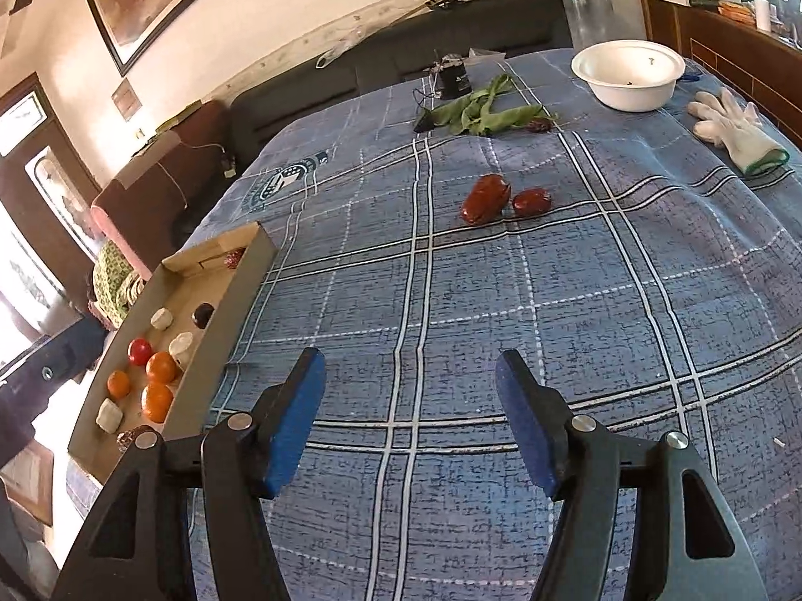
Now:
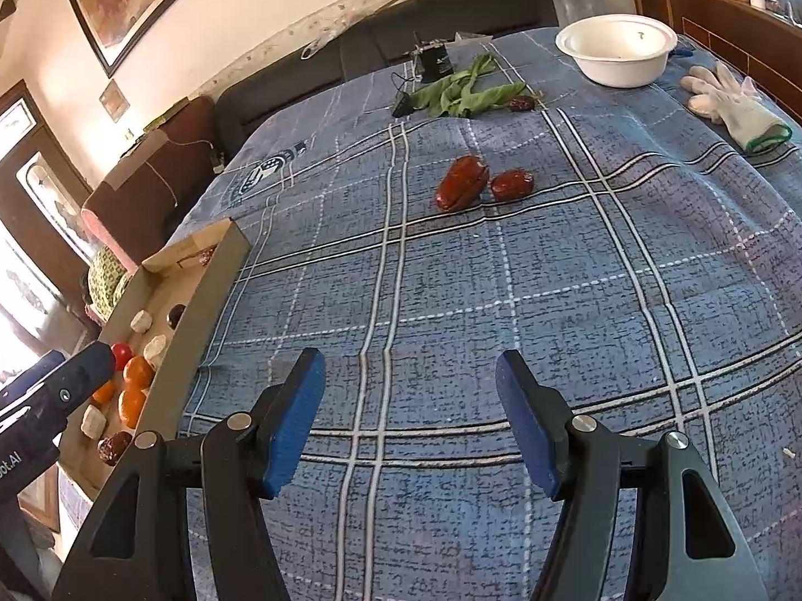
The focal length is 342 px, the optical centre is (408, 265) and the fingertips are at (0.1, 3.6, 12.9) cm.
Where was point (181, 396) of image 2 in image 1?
[208, 391]
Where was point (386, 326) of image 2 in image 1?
[418, 327]
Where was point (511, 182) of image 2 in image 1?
[531, 200]
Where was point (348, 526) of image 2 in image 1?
[384, 510]
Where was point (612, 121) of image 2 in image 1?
[623, 145]
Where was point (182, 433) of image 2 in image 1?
[208, 428]
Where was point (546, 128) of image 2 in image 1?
[562, 150]
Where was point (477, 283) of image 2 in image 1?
[501, 290]
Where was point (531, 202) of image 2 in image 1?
[549, 218]
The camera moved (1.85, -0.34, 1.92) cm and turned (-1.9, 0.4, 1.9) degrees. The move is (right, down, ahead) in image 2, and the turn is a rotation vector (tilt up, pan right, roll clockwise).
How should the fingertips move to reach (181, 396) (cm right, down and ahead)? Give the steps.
In image 1: (208, 391)
Lens distortion: too large to triangulate
Depth by eye ≈ 20.3 cm
Right of the camera ≈ -17.3 cm
Down from the camera ≈ 9.9 cm
Offset = (right, down, depth) - fingertips = (-17.3, 9.9, 20.3) - (0.1, 3.6, 12.9) = (-17.4, 6.3, 7.4) cm
Between the fingers? no
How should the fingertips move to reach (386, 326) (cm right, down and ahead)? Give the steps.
In image 1: (418, 327)
Lens distortion: small
Corrected for the turn = (418, 327) rotated by (1.9, -0.4, -1.9) degrees = (417, 315)
Parallax in x = 417 - 386 = 31 px
Pixels from centre = 417 - 408 = 9 px
Depth = (focal length * move right - pixels from centre * move ahead) / parallax = (342 * 1.85 - 9 * 1.92) / 31 = (632.7 - 17.28) / 31 = 615.42 / 31 = 19.9 cm
Right of the camera = (x - centre x) * depth / focal length = (386 - 408) * 19.9 / 342 = -1.3 cm
Down from the camera = (y - centre y) * depth / focal length = (326 - 265) * 19.9 / 342 = 3.5 cm
Offset = (right, down, depth) - fingertips = (-1.3, 3.5, 19.9) - (0.1, 3.6, 12.9) = (-1.4, -0.1, 7.0) cm
Between the fingers? no
